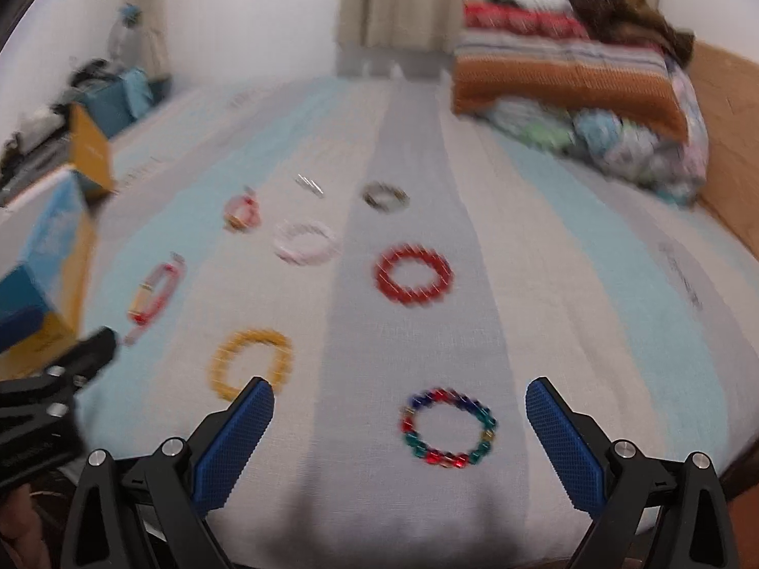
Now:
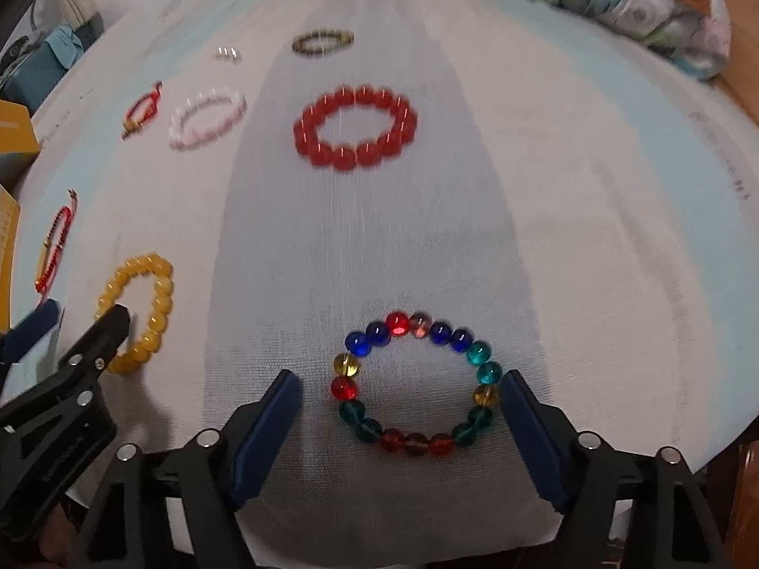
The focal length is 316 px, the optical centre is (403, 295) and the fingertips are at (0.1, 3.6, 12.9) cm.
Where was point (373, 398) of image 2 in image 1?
[424, 432]
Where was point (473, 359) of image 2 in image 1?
[482, 417]
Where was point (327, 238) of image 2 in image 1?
[398, 343]
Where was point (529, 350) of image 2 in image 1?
[514, 416]
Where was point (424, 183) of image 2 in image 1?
[457, 318]
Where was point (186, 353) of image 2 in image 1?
[302, 399]
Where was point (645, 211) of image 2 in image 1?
[603, 339]
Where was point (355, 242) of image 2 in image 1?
[415, 347]
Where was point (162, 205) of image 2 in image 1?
[277, 298]
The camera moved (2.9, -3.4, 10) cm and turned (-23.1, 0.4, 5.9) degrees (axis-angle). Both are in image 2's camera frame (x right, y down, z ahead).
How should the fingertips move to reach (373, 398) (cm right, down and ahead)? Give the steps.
In image 1: (424, 432)
Lens distortion: too large to triangulate
Depth ≈ 11.9 cm
Right of the camera ≈ -1.2 cm
Down from the camera ≈ 4.1 cm
Offset = (right, down, depth) - fingertips = (-1.2, 4.1, 11.9) - (0.1, 3.6, 12.9) = (-1.3, 0.5, -1.0) cm
Is that point where the fingertips would close? yes
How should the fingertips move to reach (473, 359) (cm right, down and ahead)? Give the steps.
In image 1: (482, 417)
Lens distortion: too large to triangulate
Depth ≈ 12.5 cm
Right of the camera = (x - centre x) * depth / focal length = (473 - 403) * 12.5 / 316 = 2.8 cm
Down from the camera = (y - centre y) * depth / focal length = (359 - 295) * 12.5 / 316 = 2.5 cm
Offset = (right, down, depth) - fingertips = (2.8, 2.5, 12.5) - (0.1, 3.6, 12.9) = (2.7, -1.1, -0.4) cm
Is that point where the fingertips would close? maybe
